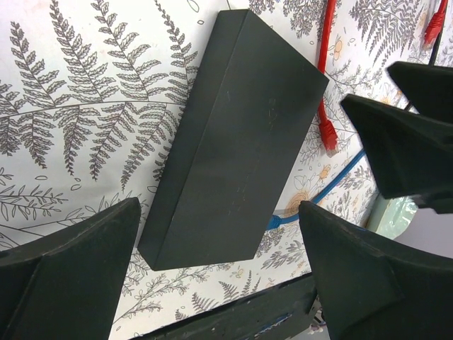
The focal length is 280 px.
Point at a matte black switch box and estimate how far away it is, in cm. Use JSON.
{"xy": [257, 93], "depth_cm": 16.9}
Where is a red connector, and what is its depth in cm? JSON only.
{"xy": [433, 30], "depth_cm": 33.1}
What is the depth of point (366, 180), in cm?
41.0
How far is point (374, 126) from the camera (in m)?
0.192
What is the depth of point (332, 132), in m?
0.272
